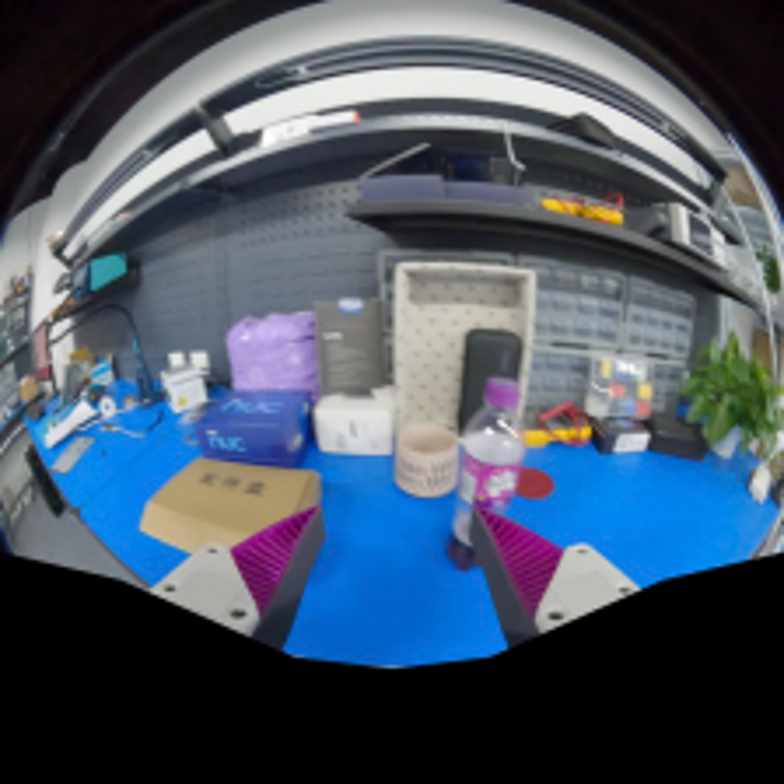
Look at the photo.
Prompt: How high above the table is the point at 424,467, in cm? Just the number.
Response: 6.8

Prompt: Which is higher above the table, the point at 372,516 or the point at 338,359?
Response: point at 338,359

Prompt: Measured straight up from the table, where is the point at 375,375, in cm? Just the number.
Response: 12.4

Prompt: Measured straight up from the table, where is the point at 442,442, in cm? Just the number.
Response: 6.2

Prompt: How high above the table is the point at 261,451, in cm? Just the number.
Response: 5.9

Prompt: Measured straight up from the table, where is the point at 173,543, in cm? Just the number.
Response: 2.2

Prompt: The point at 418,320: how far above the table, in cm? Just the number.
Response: 23.9

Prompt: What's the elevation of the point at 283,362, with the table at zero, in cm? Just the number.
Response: 16.0

